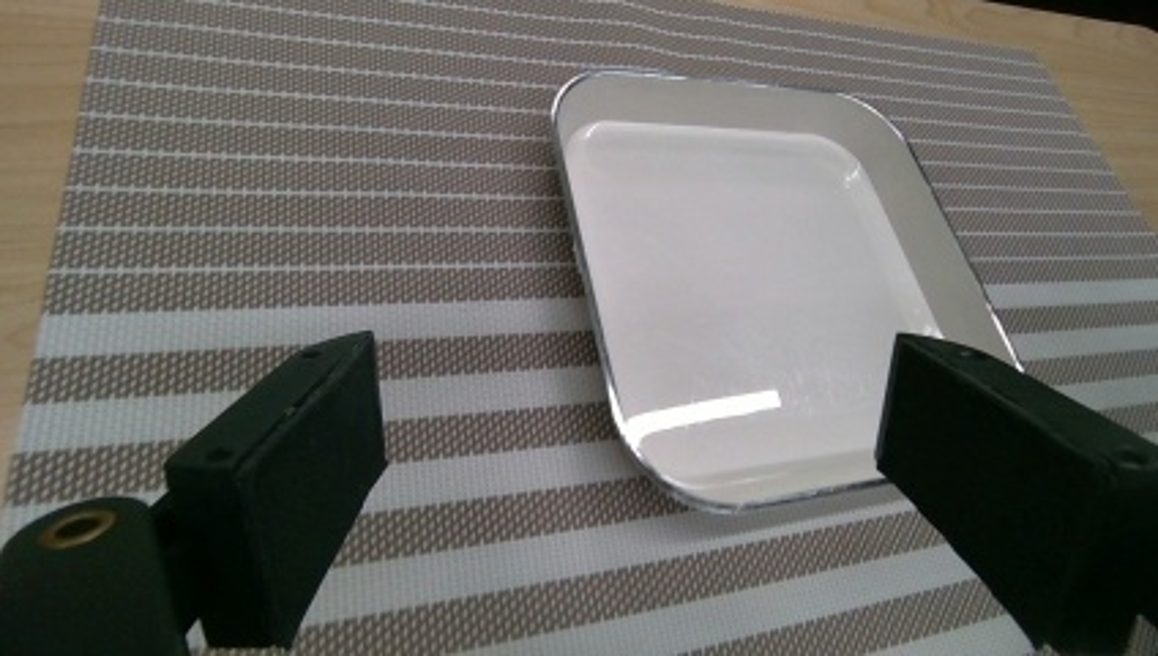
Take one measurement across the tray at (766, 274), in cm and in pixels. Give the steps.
Actual size ≈ 15.0 cm
Opposite edges: (748, 86), (838, 489)
Size in pixels = √((838 − 748)² + (489 − 86)²) = 413 px
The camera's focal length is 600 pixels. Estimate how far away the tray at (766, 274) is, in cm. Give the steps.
Depth = focal length × actual size / size in pixels = 600 × 15.0 / 413 = 21.8 cm
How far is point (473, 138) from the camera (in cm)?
19.9
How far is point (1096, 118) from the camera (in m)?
0.33
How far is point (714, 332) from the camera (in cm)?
19.4
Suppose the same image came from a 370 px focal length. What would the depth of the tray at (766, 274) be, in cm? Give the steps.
Depth = focal length × actual size / size in pixels = 370 × 15.0 / 413 = 13.4 cm
